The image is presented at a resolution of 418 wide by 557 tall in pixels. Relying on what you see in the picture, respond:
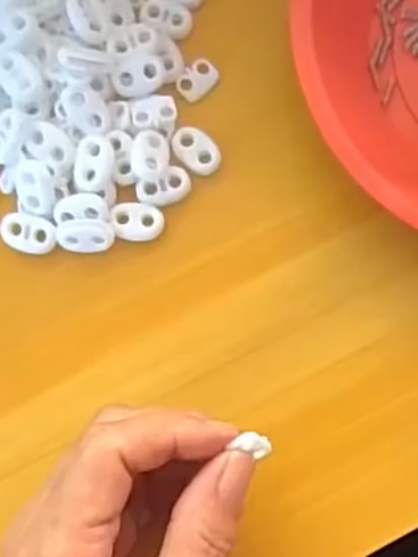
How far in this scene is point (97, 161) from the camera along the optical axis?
1.003 feet

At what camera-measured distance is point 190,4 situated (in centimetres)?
32.7

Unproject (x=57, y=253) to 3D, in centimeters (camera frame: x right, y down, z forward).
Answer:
(-6.1, -1.0, 30.8)

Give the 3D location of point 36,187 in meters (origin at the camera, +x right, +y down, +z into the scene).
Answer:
(-0.067, -0.035, 0.300)

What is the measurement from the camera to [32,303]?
1.003ft

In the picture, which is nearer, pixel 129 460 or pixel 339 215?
pixel 129 460

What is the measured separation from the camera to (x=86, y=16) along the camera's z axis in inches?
12.43

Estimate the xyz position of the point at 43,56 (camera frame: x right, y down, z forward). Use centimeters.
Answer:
(-6.7, -8.9, 31.3)

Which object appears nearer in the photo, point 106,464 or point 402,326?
point 106,464

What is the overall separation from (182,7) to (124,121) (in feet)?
0.188

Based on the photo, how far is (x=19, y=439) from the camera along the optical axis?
29.8 cm

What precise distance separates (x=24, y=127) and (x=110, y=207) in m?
0.045

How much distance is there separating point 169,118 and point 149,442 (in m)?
0.143

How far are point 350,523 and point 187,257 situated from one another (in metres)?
0.128

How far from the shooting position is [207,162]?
1.025 feet

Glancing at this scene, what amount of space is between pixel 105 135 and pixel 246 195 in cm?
6.2

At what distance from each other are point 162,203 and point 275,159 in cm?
5.1

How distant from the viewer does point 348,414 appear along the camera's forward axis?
302 mm

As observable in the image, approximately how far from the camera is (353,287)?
30.8cm

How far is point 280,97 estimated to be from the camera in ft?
1.053
